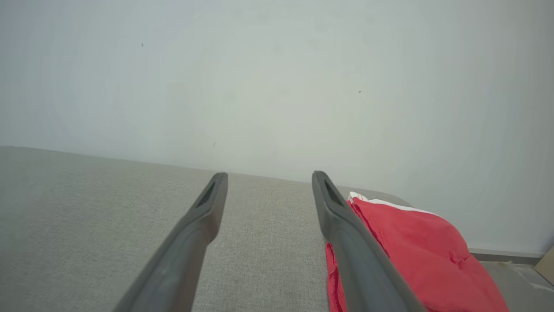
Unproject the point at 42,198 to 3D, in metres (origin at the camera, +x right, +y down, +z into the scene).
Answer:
(-0.350, 0.039, 0.296)

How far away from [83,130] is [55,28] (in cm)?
26.7

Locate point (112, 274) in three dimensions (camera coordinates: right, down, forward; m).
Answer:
(-0.174, 0.108, 0.216)

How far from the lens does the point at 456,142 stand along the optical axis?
0.599 m

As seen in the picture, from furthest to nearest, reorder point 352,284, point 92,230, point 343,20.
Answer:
point 343,20 → point 92,230 → point 352,284

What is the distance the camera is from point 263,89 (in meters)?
0.556

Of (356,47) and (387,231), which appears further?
(356,47)

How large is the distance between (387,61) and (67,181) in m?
0.718

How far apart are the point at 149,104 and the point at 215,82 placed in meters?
0.198

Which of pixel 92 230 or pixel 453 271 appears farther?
pixel 92 230

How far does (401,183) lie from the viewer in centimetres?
66.1

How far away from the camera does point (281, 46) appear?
51.3 cm

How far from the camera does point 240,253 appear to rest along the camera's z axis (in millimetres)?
263

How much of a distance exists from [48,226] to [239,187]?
268 millimetres

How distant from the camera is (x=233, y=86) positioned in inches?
21.81

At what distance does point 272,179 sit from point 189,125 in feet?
1.027

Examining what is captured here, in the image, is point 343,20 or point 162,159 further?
point 162,159

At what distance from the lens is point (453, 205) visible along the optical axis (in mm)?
688

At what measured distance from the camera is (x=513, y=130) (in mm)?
577

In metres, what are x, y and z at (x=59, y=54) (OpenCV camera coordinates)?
(-0.579, -0.313, 0.524)

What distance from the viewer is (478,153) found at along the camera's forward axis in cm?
61.1

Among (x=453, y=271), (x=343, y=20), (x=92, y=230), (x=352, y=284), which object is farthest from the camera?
(x=343, y=20)

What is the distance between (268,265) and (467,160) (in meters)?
0.708
